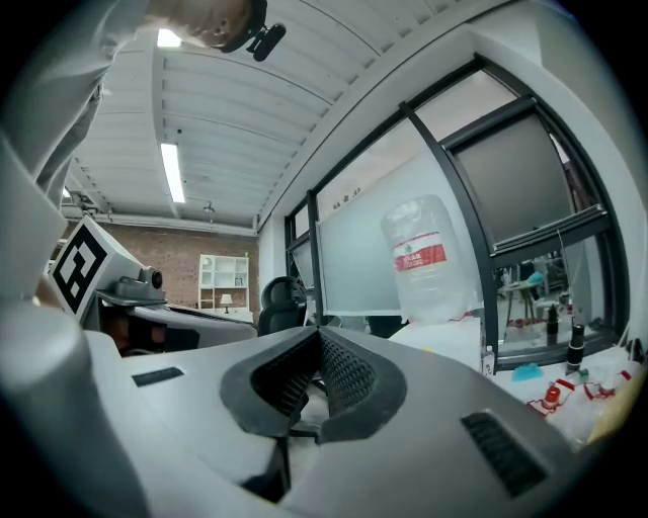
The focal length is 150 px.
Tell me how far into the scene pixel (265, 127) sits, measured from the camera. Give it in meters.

about 1.44 meters

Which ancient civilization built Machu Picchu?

The Inca

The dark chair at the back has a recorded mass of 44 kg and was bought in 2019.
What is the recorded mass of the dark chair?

44 kg

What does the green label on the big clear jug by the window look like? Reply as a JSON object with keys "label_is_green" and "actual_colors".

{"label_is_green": false, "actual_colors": ["red", "white"]}

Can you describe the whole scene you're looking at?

I'm looking through a fisheye view past a pale gripper with dark textured fingers into an indoor room with a white ceiling and strip lights. There are dark-framed windows on the right with a large clear jug in front of them, and a cluttered white surface below. Further back are a dark chair, a white shelf unit and a brick wall, with a black-and-white marker cube on the left.

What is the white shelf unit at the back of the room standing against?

The brick wall

